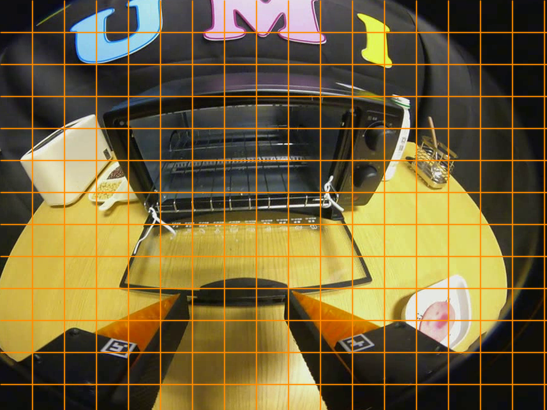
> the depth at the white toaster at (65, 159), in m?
0.24m.
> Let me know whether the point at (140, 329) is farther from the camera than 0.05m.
Yes.
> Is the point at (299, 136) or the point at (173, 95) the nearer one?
The point at (173, 95).
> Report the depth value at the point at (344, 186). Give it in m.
0.27m.
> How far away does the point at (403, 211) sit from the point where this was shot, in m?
0.33m.
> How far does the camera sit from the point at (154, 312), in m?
0.10m.
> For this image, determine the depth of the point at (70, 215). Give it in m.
0.27m.
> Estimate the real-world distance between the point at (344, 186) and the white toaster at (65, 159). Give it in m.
0.50m.
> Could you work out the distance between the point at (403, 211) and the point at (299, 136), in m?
0.25m.
